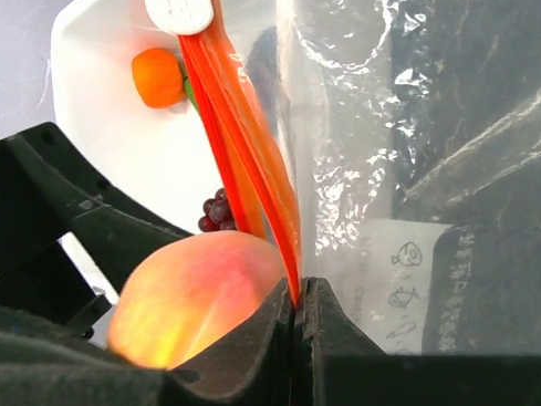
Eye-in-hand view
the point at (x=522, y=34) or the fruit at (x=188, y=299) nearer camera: fruit at (x=188, y=299)
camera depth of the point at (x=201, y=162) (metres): 0.628
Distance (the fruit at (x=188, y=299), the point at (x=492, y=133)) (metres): 0.278
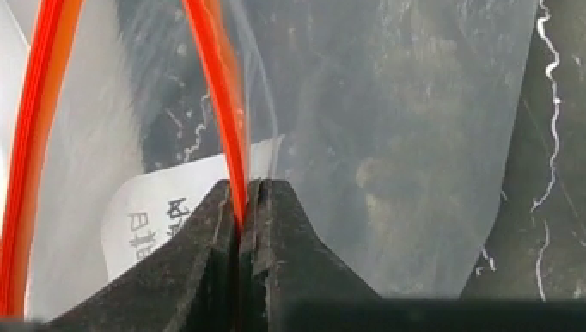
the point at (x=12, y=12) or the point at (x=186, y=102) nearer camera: point at (x=12, y=12)
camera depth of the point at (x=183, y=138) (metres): 0.472
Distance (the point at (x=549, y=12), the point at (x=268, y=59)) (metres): 0.155
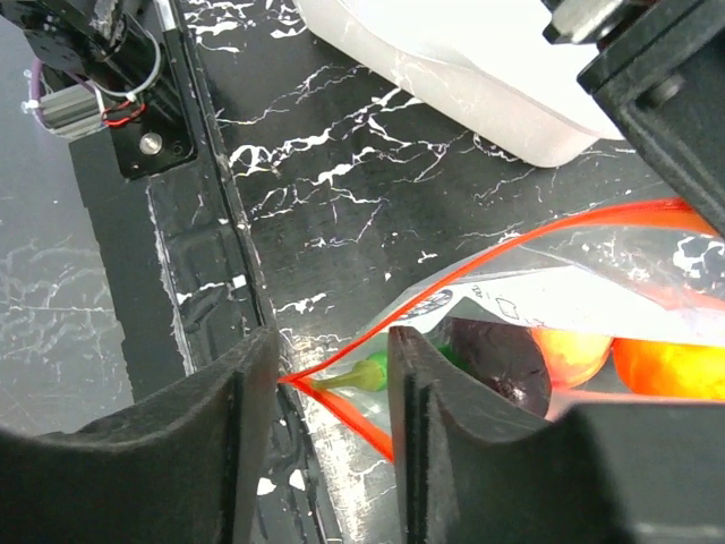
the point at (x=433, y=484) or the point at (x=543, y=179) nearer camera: point at (x=433, y=484)
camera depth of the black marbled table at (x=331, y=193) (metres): 0.406
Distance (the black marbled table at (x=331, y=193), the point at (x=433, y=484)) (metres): 0.341
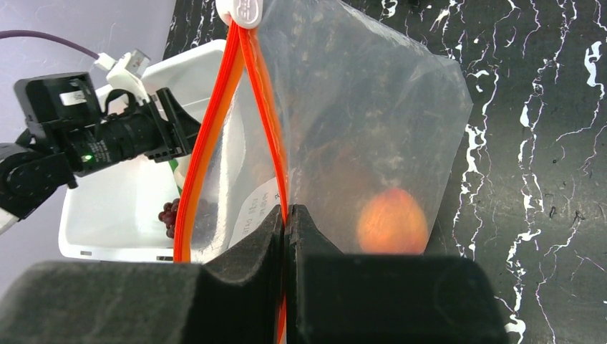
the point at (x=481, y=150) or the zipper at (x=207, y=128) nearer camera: zipper at (x=207, y=128)
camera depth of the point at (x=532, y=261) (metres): 0.338
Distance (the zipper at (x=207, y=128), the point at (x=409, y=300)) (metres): 0.110
